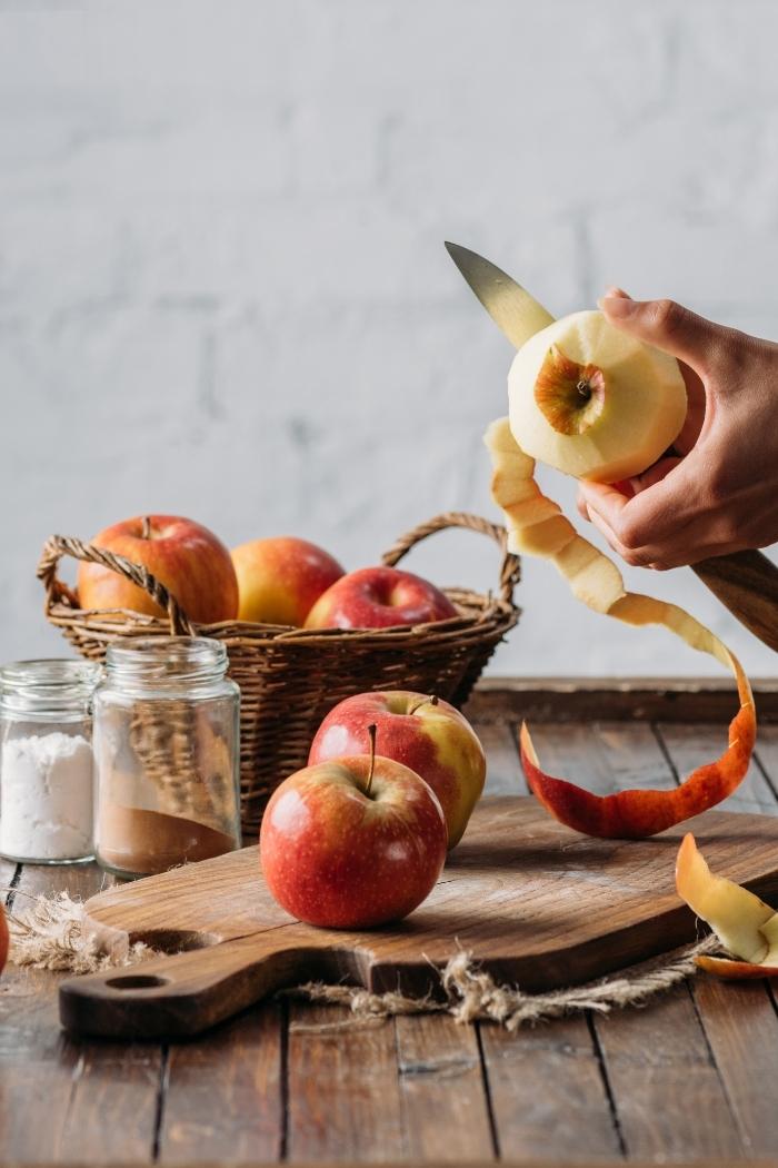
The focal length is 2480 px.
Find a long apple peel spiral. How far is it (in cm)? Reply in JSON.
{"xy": [628, 607], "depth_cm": 112.1}
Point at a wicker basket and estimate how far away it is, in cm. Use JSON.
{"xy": [300, 653], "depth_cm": 116.1}
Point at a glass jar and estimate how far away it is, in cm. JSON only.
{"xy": [165, 755], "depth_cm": 111.0}
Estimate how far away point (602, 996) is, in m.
0.946
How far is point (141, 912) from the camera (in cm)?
100.5
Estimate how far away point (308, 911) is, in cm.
98.1
